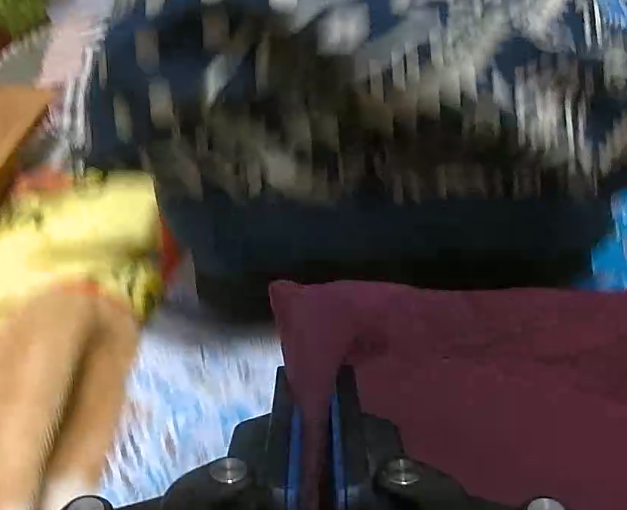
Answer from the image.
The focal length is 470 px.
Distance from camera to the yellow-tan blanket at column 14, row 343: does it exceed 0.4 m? No
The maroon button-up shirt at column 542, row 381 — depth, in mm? Maybe 155 mm.
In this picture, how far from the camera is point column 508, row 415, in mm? Close to 145 mm.
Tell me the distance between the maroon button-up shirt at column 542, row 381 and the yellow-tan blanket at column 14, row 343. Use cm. About 23.2 cm apart.
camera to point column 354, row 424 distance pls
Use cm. I'd estimate 8.8 cm.
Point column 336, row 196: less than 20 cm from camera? Yes
